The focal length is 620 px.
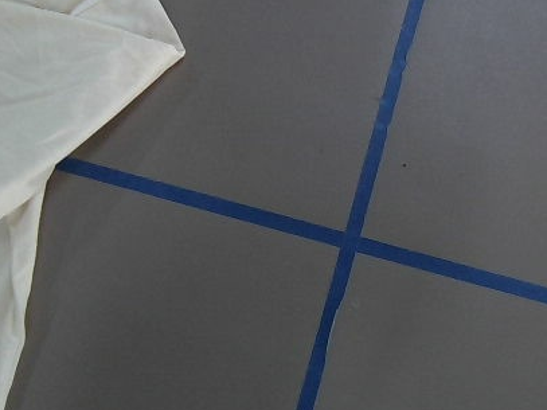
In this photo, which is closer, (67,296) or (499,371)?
(499,371)

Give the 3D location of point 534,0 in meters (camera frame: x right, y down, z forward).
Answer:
(0.179, -0.140, 0.404)

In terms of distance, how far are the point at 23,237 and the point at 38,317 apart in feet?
0.163

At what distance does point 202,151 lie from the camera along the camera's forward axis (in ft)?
1.335

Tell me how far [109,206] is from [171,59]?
10.2cm

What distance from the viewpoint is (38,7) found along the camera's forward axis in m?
0.430

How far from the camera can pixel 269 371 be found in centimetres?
38.5

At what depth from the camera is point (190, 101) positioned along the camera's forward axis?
41.2cm

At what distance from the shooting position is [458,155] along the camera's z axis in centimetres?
39.3

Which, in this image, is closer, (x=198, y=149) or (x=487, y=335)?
(x=487, y=335)

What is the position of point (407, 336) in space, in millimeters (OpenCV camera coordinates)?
(82, 81, 381)

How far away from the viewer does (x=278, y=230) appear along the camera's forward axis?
39.6 cm

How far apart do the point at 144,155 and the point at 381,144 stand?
15.3cm

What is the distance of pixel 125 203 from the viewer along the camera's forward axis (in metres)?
0.406

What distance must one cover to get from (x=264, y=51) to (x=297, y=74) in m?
0.028

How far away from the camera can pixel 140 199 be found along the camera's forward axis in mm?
406

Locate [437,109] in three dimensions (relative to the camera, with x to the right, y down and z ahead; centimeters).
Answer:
(10.8, -6.3, 39.9)

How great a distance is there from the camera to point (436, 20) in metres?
0.407

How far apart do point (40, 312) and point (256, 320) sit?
5.13 inches

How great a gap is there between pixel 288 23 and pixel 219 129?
3.39 inches
